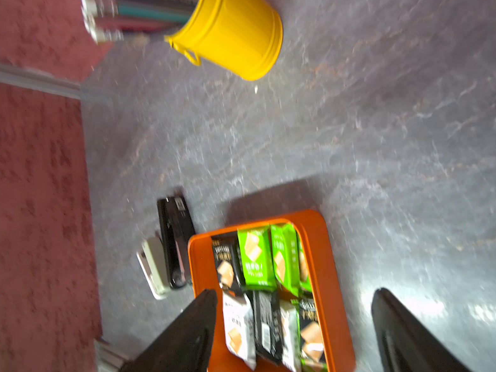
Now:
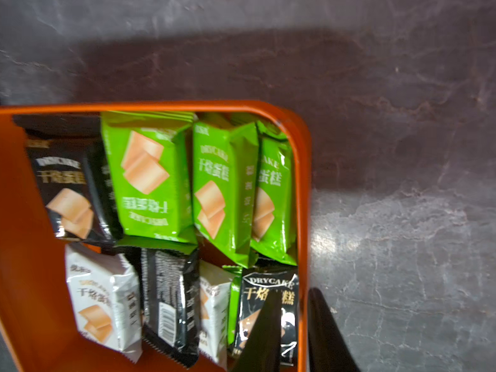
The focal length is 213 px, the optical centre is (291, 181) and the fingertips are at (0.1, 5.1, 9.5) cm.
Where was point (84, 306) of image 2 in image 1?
[229, 329]
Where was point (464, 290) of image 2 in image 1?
[404, 236]
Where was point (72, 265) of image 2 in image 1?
[225, 302]
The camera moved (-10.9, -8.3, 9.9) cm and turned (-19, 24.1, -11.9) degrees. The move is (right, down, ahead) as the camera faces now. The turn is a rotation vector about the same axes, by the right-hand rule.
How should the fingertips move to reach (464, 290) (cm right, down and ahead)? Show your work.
Same point in image 1: (404, 236)
Lens distortion: small
Corrected for the turn = (404, 236) rotated by (19, -24.1, 11.9) degrees = (299, 172)
Disparity in x = 299 − 464 = -165 px
Pixels from centre = 299 − 291 = 8 px
Depth = (focal length × move right − pixels from centre × move ahead) / disparity = (213 × (-10.9) − 8 × 9.9) / (-165) = (-2321.7 − 79.2) / (-165) = -2400.9 / (-165) = 14.6 cm
Right of the camera ≈ 11.9 cm
Down from the camera ≈ 7.0 cm
From the fingertips = (right, down, depth) − fingertips = (11.9, 7.0, 14.6) − (0.1, 5.1, 9.5) = (11.8, 1.9, 5.1) cm
Would the fingertips close on that exact spot? no
